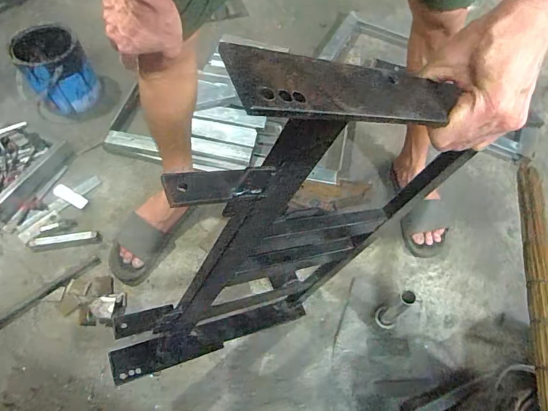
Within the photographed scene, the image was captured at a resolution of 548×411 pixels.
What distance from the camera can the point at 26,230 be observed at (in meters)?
0.870

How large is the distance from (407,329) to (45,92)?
102.9 centimetres

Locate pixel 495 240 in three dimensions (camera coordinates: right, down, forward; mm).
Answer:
(531, 84, 876)

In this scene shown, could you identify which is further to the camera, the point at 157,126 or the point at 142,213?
the point at 142,213

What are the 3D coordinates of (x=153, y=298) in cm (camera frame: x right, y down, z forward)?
(-24.9, 19.3, 79.1)

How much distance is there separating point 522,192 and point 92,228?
0.886 meters

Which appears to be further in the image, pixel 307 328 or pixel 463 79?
pixel 307 328

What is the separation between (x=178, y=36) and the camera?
493 millimetres

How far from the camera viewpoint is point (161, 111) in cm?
66.3

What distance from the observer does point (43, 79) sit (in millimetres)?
935

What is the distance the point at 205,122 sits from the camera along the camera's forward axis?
904mm

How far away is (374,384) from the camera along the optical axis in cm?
71.0

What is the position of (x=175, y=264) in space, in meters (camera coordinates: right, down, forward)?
(-0.215, 0.129, 0.837)

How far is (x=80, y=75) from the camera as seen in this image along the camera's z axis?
982mm

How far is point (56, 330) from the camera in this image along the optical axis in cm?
77.2

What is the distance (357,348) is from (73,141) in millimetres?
861

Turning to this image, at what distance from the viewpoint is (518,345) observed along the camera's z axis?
2.381 feet

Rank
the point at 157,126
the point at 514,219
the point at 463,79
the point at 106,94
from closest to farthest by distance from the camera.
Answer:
the point at 463,79, the point at 157,126, the point at 514,219, the point at 106,94

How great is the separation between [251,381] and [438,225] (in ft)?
1.752

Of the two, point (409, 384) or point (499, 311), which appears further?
point (499, 311)

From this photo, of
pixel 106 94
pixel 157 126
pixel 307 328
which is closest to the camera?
pixel 157 126

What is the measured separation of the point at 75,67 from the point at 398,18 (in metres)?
1.072

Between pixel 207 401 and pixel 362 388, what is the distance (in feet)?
0.950
